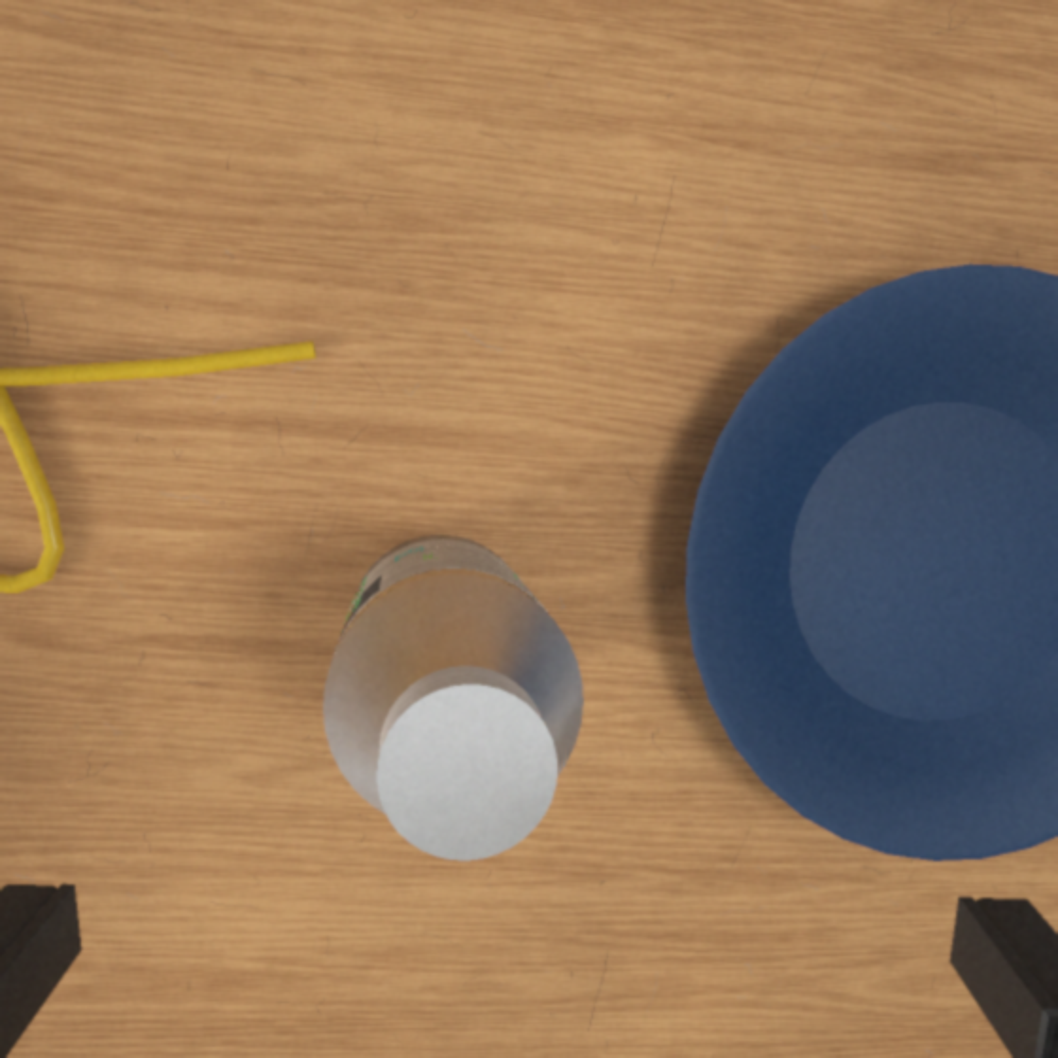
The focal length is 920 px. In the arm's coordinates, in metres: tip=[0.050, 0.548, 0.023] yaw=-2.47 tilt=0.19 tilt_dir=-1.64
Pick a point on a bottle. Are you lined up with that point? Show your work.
Bottle: pixel (458, 701)
Going straight down, the gripper lands at: (489, 798)
Error right in the picture ≈ -0.006 m
Error up in the picture ≈ 0.017 m
Picture right, in the arm's axes = (cos(yaw), sin(yaw)) = (cos(-2.47), sin(-2.47)) = (-0.783, -0.622)
Picture up, in the arm's axes = (-sin(yaw), cos(yaw)) = (0.622, -0.783)
Move = error right × picture right + error up × picture up = -0.006 × (-0.783, -0.622) + 0.017 × (0.622, -0.783) = (0.015, -0.010) m
Target = tip + move = (0.050, 0.548) + (0.015, -0.010) = (0.065, 0.538) m
Distance to move = √(0.015² + (-0.010)²) = 0.018 m
Lined up (within 0.02 m)? 0.018 < 0.02, so yes
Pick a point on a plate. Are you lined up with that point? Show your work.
Plate: pixel (894, 567)
Going straight down, the gripper lands at: (489, 798)
Error right in the picture ≈ 0.142 m
Error up in the picture ≈ 0.021 m
Picture right, in the arm's axes = (cos(yaw), sin(yaw)) = (cos(-2.47), sin(-2.47)) = (-0.783, -0.622)
Picture up, in the arm's axes = (-sin(yaw), cos(yaw)) = (0.622, -0.783)
Move = error right × picture right + error up × picture up = 0.142 × (-0.783, -0.622) + 0.021 × (0.622, -0.783) = (-0.098, -0.105) m
Target = tip + move = (0.050, 0.548) + (-0.098, -0.105) = (-0.048, 0.443) m
Distance to move = √((-0.098)² + (-0.105)²) = 0.144 m
Lined up (within 0.02 m)? 0.144 ≥ 0.02, so no
